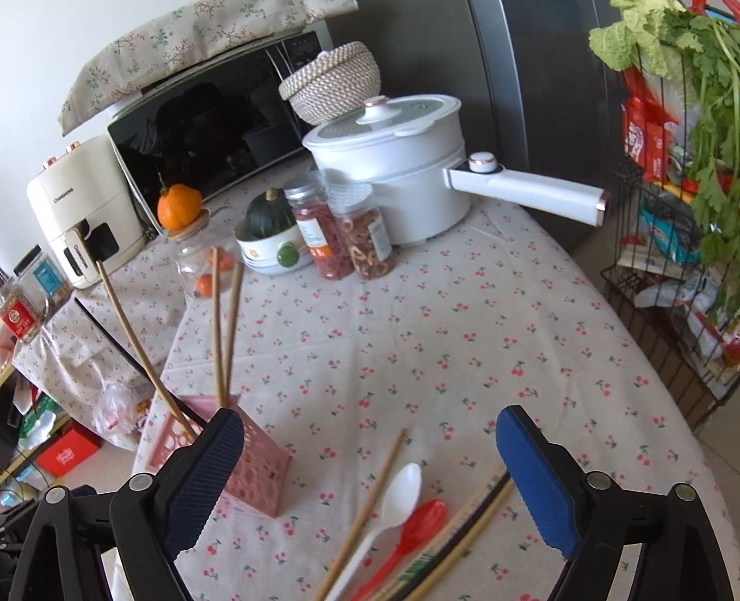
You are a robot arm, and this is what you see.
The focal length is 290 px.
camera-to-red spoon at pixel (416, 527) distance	21.9 cm
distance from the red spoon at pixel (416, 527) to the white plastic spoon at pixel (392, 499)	3.2 cm
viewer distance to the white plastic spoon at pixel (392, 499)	24.2 cm
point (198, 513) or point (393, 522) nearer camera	point (198, 513)
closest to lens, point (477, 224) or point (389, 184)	point (389, 184)
